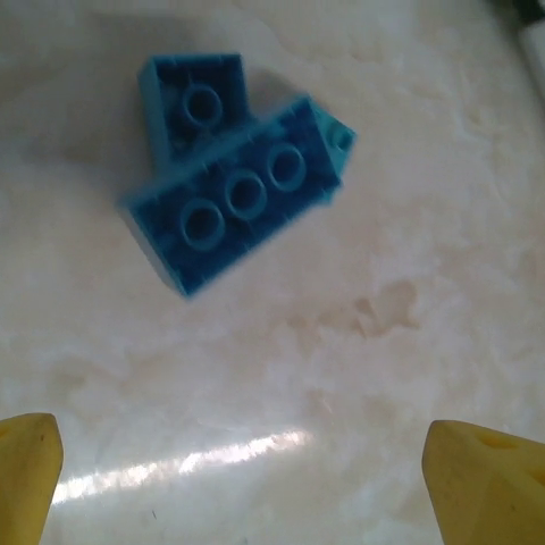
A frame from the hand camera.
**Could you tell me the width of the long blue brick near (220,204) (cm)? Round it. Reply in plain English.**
A grasp on the long blue brick near (220,204) requires a jaw opening of about 3 centimeters.

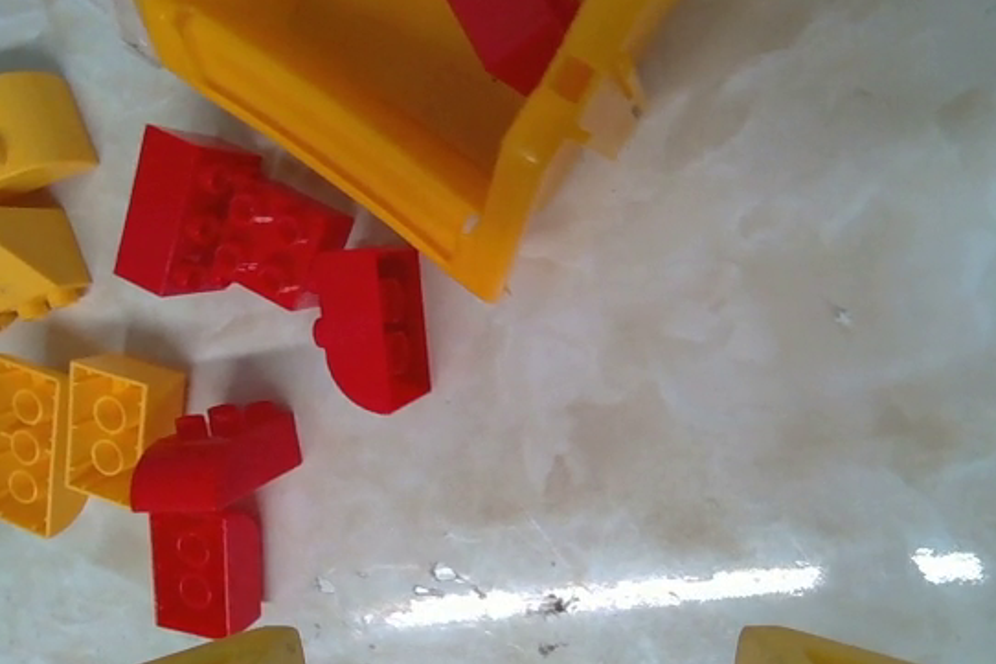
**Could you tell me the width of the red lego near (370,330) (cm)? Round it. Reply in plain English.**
A grasp on the red lego near (370,330) requires a jaw opening of about 4 centimeters.

